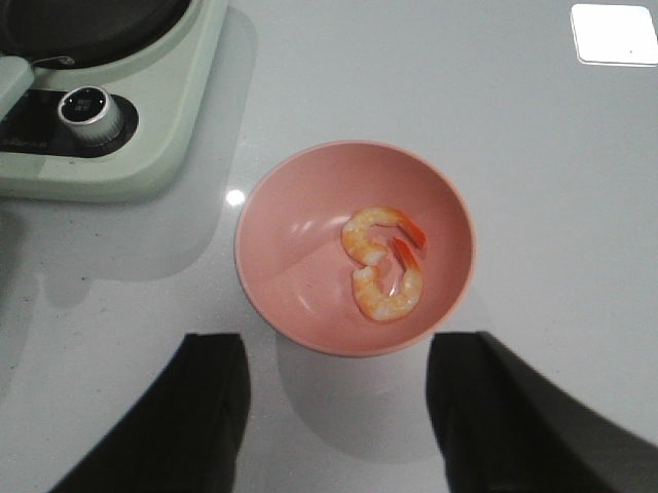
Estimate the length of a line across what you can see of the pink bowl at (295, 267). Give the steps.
Physical span ≈ 13.4 cm
Opposite edges: (235, 248), (474, 248)
Apparent span = 474 - 235 = 239 px
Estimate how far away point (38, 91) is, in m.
0.34
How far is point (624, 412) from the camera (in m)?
0.29
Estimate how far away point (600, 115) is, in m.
0.39
